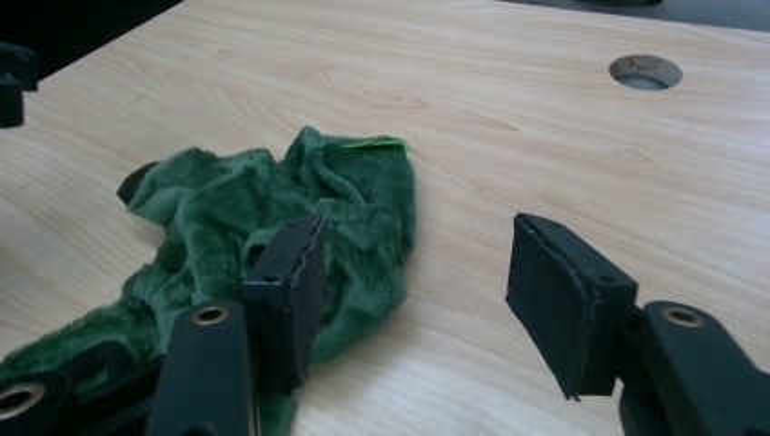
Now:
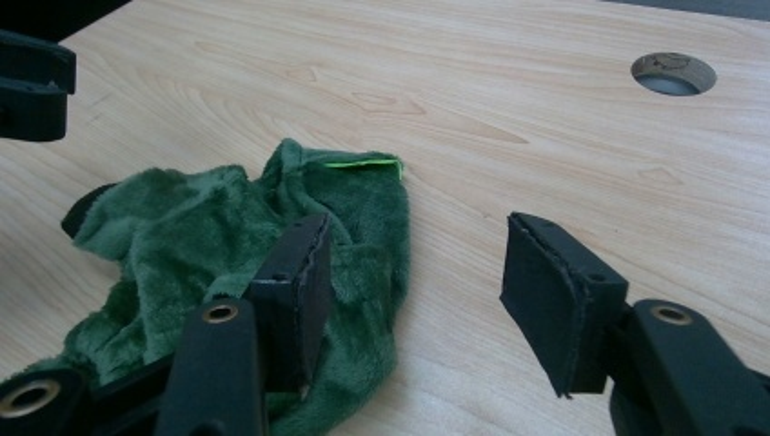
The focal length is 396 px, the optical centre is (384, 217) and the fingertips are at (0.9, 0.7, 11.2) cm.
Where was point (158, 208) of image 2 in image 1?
[200, 179]
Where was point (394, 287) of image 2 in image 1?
[403, 240]
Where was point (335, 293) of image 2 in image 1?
[353, 243]
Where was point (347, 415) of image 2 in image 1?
[367, 333]
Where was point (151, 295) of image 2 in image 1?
[198, 245]
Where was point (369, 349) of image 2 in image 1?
[384, 279]
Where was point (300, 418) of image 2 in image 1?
[328, 335]
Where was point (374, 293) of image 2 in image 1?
[387, 238]
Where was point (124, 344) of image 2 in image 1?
[175, 286]
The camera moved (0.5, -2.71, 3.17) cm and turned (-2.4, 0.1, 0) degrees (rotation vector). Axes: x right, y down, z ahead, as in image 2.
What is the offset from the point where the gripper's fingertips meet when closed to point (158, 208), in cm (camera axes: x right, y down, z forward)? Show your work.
In image 1: (200, 179)
Lens distortion: small
With the camera's turn undone = (200, 179) rotated by (2.4, -0.1, 0) degrees = (198, 162)
Disparity in y = 162 - 208 = -46 px
Pixels from centre = 162 - 217 = -55 px
Depth = (focal length × move down - pixels from centre × move ahead) / disparity = (396 × (-2.71) - (-55) × 3.17) / (-46) = (-1073.16 - (-174.35)) / (-46) = -898.81 / (-46) = 19.5 cm
Right of the camera = (x - centre x) × depth / focal length = (158 - 384) × 19.5 / 396 = -11.1 cm
Down from the camera = (y - centre y) × depth / focal length = (208 - 217) × 19.5 / 396 = -0.4 cm
From the fingertips = (right, down, depth) - fingertips = (-11.1, -0.4, 19.5) - (0.9, 0.7, 11.2) = (-12.0, -1.1, 8.3) cm
Between the fingers? no
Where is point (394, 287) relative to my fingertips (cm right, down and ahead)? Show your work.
In image 1: (403, 240)
Lens distortion: small
With the camera's turn undone = (403, 240) rotated by (2.4, -0.1, 0) degrees = (402, 223)
Disparity in y = 223 - 287 = -64 px
Pixels from centre = 223 - 217 = 6 px
Depth = (focal length × move down - pixels from centre × move ahead) / disparity = (396 × (-2.71) - 6 × 3.17) / (-64) = (-1073.16 - 19.02) / (-64) = -1092.18 / (-64) = 17.1 cm
Right of the camera = (x - centre x) × depth / focal length = (394 - 384) × 17.1 / 396 = 0.4 cm
Down from the camera = (y - centre y) × depth / focal length = (287 - 217) × 17.1 / 396 = 3.0 cm
From the fingertips = (right, down, depth) - fingertips = (0.4, 3.0, 17.1) - (0.9, 0.7, 11.2) = (-0.5, 2.3, 5.9) cm
Between the fingers? no
